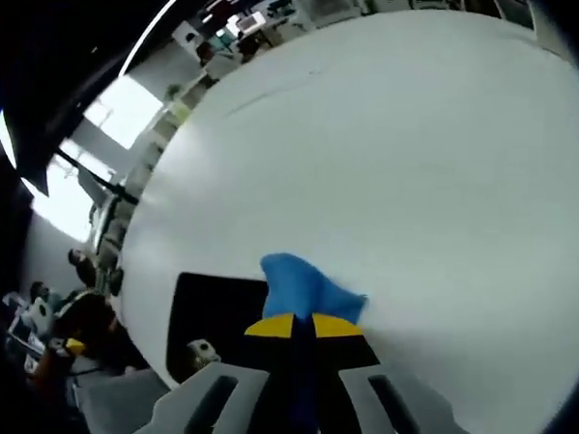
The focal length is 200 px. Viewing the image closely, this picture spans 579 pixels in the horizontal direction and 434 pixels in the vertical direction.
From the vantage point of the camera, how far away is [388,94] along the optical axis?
0.696 feet

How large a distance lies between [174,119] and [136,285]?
4694mm

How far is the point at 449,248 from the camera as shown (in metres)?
0.111

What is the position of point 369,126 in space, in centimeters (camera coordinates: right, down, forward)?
(9.0, -10.4, 20.3)

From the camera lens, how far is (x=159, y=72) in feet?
11.860

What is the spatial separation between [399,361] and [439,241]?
0.089 m

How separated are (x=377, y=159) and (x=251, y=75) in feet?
2.131

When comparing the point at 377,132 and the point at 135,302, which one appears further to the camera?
the point at 135,302

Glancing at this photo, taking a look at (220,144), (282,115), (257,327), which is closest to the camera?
(257,327)

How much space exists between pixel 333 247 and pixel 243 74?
32.92 inches

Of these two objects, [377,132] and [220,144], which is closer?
[377,132]

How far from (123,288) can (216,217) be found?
44.1 cm

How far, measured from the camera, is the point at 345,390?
4.5cm

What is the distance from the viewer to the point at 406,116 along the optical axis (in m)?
0.182

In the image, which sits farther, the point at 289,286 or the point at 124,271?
the point at 124,271

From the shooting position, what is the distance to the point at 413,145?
0.535 ft

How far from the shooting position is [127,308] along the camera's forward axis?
1.134 ft

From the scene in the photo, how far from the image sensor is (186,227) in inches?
12.14

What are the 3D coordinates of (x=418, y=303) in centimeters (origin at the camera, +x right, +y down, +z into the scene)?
(8.6, 5.8, 10.8)

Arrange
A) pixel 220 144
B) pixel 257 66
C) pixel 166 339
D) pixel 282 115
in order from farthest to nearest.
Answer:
pixel 257 66
pixel 220 144
pixel 282 115
pixel 166 339

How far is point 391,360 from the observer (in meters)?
0.098

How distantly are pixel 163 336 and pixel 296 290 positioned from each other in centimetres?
26.3

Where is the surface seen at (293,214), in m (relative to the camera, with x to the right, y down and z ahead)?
(0.004, -0.003, 0.201)
